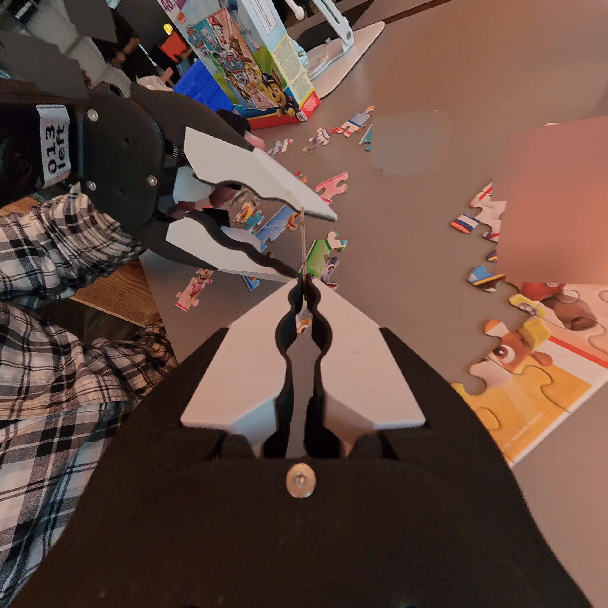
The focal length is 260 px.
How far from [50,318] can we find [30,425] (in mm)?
3705

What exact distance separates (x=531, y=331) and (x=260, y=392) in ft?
0.49

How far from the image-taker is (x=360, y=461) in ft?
0.17

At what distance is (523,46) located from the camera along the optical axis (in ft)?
0.77

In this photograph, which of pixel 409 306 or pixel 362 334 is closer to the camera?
pixel 362 334

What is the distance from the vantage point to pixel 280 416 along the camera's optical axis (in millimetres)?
73

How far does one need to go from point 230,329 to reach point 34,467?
0.27 m

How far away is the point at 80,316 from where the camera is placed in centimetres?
292.5

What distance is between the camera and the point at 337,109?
37.4 centimetres

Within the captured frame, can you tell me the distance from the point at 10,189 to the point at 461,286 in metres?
0.24

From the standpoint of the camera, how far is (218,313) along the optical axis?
0.30 m

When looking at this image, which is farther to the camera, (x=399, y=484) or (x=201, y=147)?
(x=201, y=147)

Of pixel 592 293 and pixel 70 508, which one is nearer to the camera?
pixel 592 293

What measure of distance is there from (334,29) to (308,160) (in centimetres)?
24.2

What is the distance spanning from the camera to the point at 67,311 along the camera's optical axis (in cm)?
305.5

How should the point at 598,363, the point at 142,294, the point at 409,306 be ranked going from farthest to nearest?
the point at 142,294 → the point at 409,306 → the point at 598,363

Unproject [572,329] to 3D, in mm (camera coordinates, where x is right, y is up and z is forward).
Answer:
(136, -13, 129)

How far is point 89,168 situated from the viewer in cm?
16.1

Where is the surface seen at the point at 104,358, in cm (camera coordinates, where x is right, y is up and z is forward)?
(-26.4, -7.2, 33.9)

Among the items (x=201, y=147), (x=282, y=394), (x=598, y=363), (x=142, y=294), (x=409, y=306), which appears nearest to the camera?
(x=282, y=394)

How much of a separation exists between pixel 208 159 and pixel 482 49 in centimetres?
31.7

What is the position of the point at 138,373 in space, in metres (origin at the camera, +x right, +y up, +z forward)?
(-0.228, -0.096, 0.352)

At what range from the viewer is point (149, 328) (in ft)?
1.78
